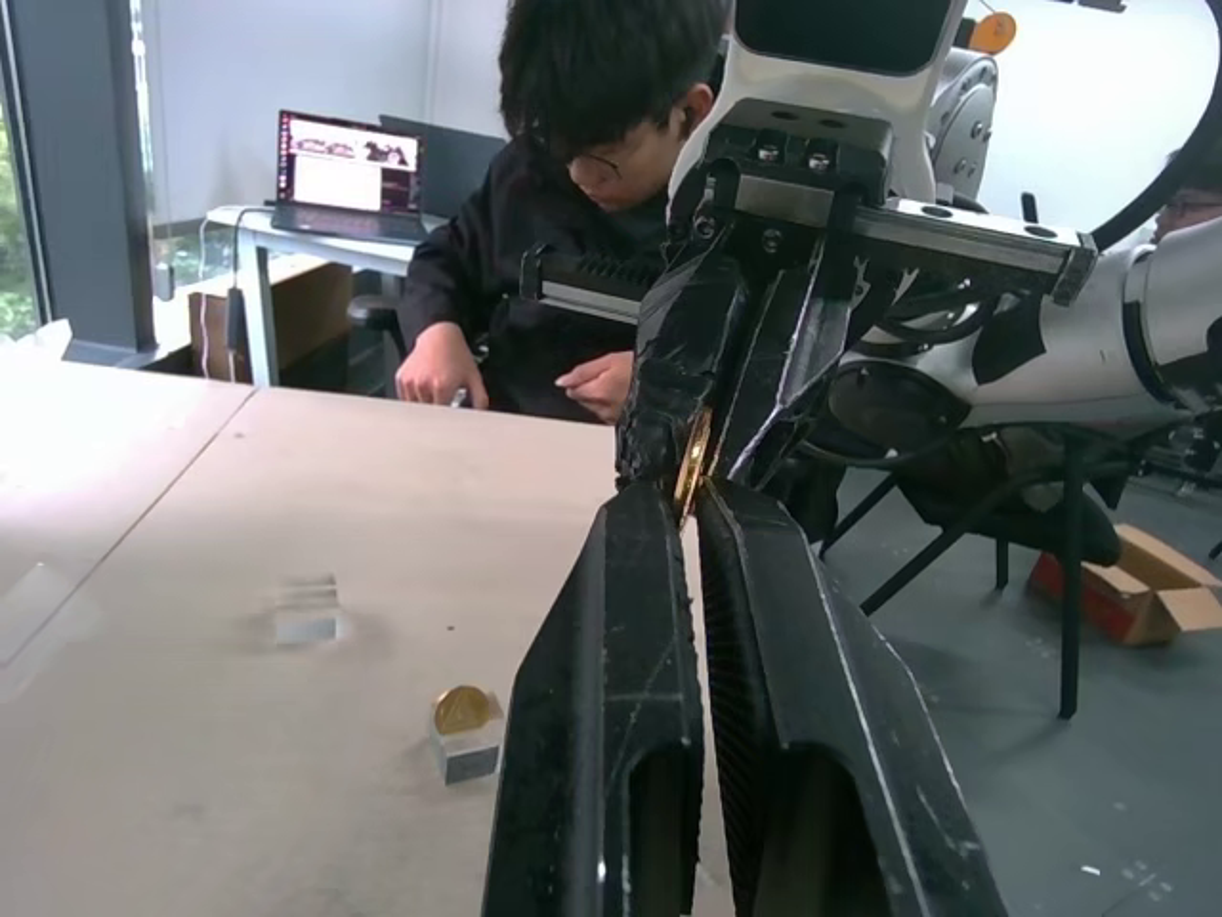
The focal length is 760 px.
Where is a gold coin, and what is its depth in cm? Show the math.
Location: (464, 711)
Edge pixels: (434, 710), (489, 710)
Size in the image = 489 − 434 = 55 px
Physical size ≈ 2.3 cm
Depth = focal length × physical size / size in the image = 760 × 2.3 / 55 = 31.8 cm
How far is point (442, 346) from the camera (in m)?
0.911
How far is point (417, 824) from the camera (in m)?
0.277
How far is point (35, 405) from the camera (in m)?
0.518
